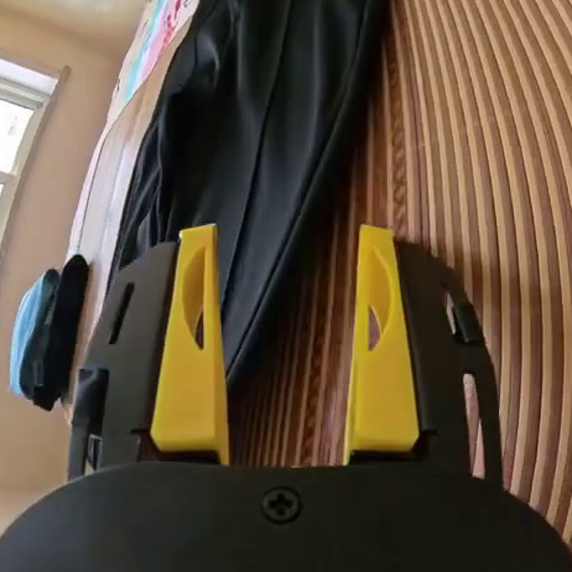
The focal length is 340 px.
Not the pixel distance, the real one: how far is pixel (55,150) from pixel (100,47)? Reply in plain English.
Between pixel (55,150) and pixel (100,47), the distance is 0.73 m.
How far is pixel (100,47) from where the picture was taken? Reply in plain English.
Pixel (100,47) sits 1.56 m from the camera.
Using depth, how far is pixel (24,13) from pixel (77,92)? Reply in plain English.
distance from pixel (24,13) to pixel (77,92) is roughly 0.63 m
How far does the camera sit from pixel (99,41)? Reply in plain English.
The range from the camera to pixel (99,41) is 1.51 m.
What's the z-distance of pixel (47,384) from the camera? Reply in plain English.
As far as I can tell, pixel (47,384) is 0.71 m from the camera.
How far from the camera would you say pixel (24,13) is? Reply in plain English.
Measured from the camera, pixel (24,13) is 1.19 m away.
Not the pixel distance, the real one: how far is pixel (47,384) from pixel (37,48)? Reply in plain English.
The straight-line distance between pixel (47,384) and pixel (37,48) is 1.85 m.
